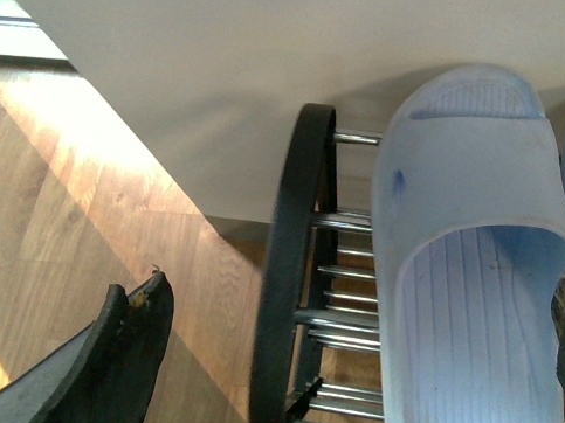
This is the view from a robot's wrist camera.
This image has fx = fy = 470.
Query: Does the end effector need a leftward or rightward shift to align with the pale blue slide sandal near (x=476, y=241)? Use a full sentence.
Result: Relative to the gripper, the pale blue slide sandal near (x=476, y=241) is on the right.
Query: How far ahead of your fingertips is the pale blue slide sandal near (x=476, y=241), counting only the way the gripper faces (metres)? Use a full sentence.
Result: Only counting the approach direction, the pale blue slide sandal near (x=476, y=241) is forward of the fingertip plane by 0.134 m.
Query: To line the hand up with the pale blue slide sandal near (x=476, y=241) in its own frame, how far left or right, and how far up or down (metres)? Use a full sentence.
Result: To line the gripper up with the pale blue slide sandal near (x=476, y=241) in its own frame, it should move 0.081 m to the right and 0.084 m down.
